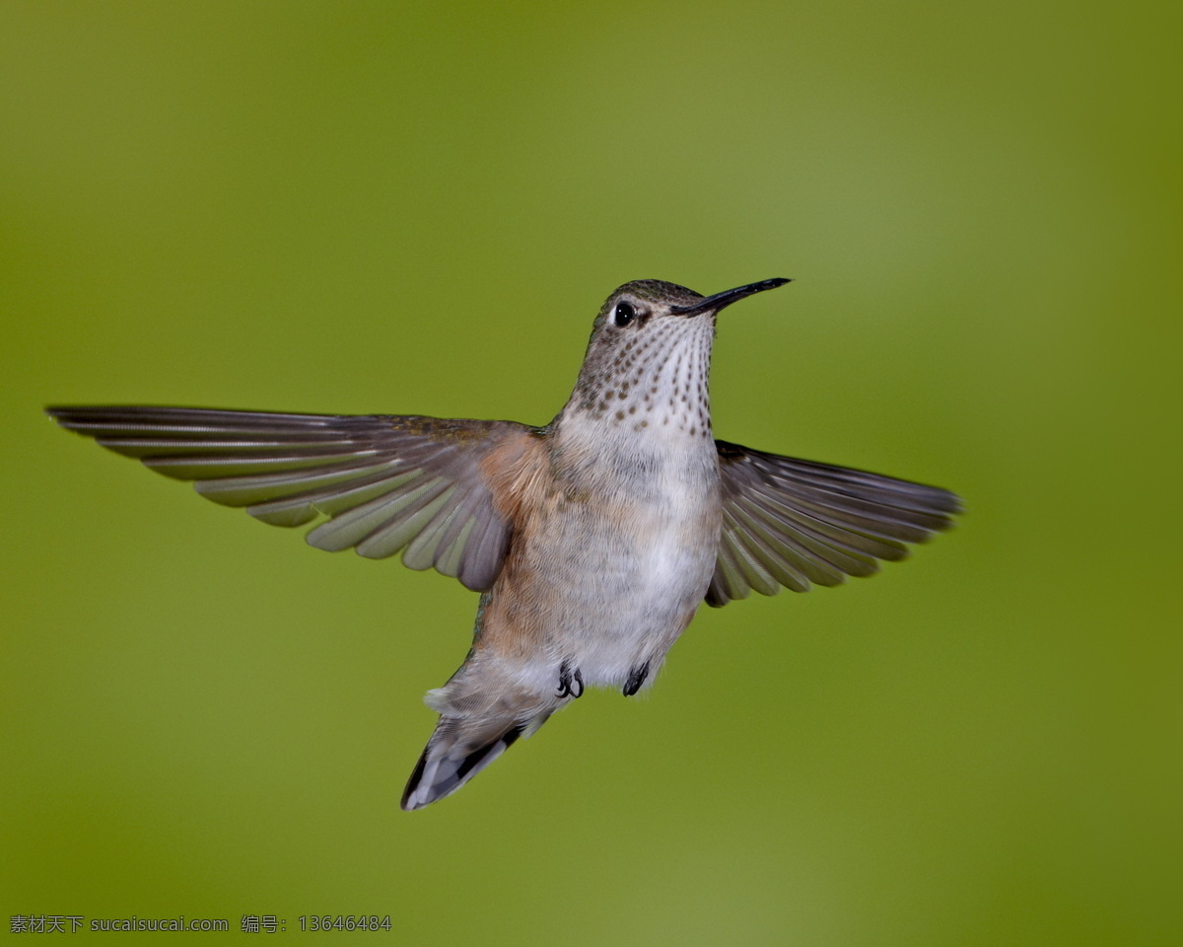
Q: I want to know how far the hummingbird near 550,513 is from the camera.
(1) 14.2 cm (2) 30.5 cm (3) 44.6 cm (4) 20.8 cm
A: (4) 20.8 cm
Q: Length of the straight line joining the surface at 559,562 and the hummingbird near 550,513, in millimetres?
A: 6 mm
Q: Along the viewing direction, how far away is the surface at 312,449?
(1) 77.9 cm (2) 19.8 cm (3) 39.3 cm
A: (2) 19.8 cm
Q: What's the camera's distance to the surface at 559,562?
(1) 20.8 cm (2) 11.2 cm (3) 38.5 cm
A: (1) 20.8 cm
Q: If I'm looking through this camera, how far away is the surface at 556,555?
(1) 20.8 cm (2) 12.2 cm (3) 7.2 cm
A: (1) 20.8 cm
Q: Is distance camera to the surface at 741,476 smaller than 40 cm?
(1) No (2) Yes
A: (2) Yes
